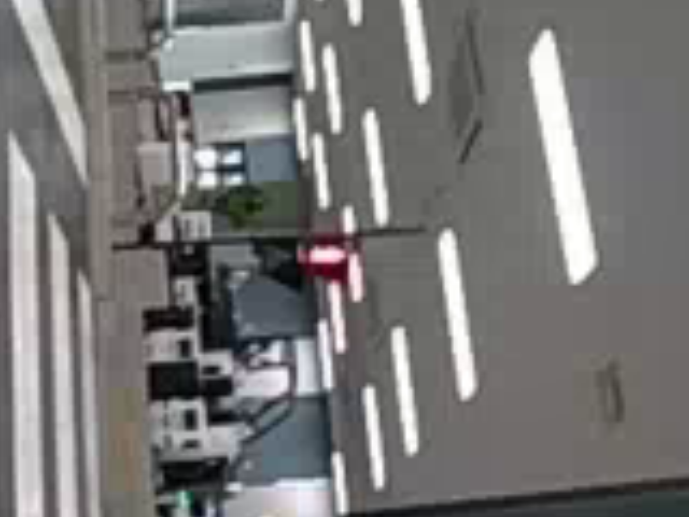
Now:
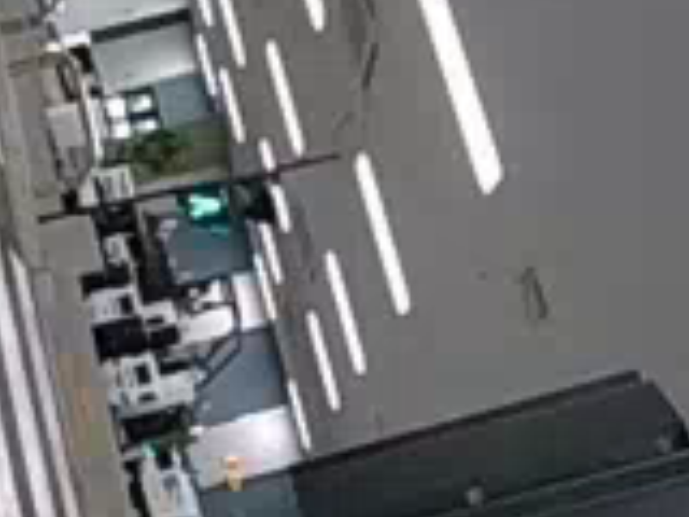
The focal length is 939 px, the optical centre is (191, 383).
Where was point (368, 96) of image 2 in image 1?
[463, 172]
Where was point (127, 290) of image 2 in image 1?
[188, 334]
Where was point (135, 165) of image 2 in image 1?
[216, 214]
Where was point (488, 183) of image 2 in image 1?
[579, 272]
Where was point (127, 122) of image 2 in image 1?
[214, 173]
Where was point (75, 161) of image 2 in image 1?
[157, 198]
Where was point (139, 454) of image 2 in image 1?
[174, 500]
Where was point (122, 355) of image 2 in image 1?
[172, 397]
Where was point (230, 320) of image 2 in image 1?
[285, 383]
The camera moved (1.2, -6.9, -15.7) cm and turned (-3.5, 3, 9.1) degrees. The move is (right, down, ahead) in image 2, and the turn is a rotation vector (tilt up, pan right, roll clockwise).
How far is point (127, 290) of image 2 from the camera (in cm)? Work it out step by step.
In image 1: (188, 334)
Lens distortion: small
Corrected for the turn = (188, 334) rotated by (3.5, -3, -9.1) degrees = (126, 281)
Shift in y = 281 − 290 = -9 px, too small to triangulate
Depth by eye ≈ 940.5 cm
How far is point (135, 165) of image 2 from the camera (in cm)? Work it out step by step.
In image 1: (216, 214)
Lens distortion: small
Corrected for the turn = (216, 214) rotated by (3.5, -3, -9.1) degrees = (135, 156)
Shift in y = 156 − 165 = -9 px, too small to triangulate
Depth by eye ≈ 828.7 cm
